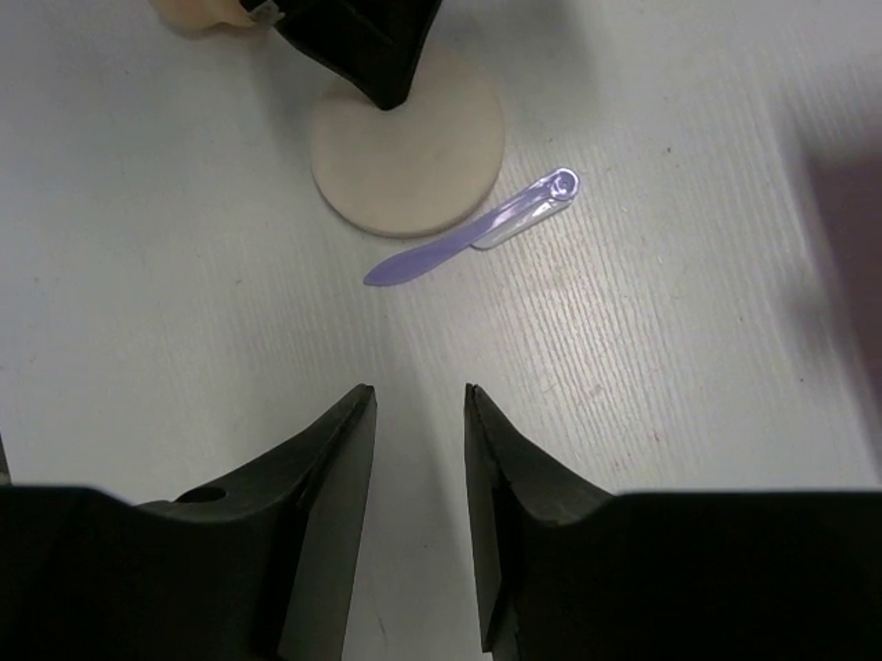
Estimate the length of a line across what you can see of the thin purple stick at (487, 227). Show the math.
Actual size ~ 10.2 cm
Edges: (378, 286), (579, 179)
Size in the image = sqrt((579 - 378)**2 + (286 - 179)**2) = 228 px
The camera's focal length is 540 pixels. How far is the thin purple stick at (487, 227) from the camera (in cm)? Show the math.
Distance = focal length * actual size / size in the image = 540 * 10.2 / 228 = 24.2 cm
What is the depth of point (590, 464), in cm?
23.9
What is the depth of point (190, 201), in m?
0.257
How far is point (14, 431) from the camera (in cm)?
25.9
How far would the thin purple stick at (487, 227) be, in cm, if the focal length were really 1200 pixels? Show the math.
Distance = focal length * actual size / size in the image = 1200 * 10.2 / 228 = 53.7 cm
